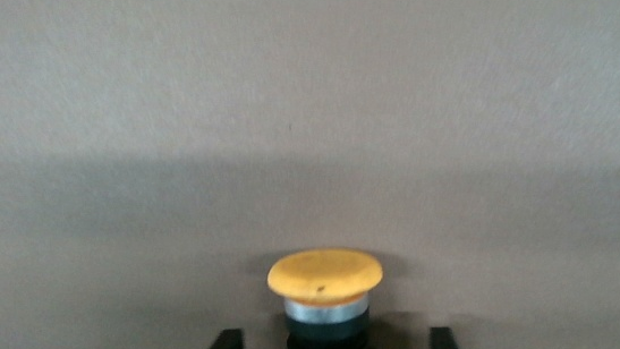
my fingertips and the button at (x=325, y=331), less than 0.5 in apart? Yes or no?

No.

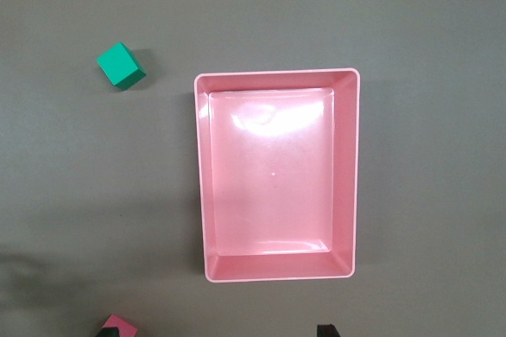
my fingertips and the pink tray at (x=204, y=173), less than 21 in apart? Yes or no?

Yes.

